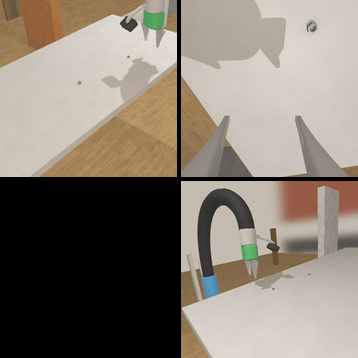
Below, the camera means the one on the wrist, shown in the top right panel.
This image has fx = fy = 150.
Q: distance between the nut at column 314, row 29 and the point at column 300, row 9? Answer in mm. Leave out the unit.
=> 26
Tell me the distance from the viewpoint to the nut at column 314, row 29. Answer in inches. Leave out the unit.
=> 6.3
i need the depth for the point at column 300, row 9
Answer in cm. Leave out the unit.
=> 15.1
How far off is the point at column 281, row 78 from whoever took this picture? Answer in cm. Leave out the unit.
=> 19.6
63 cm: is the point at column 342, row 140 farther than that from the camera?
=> No.
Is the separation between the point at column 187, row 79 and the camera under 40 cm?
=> Yes.
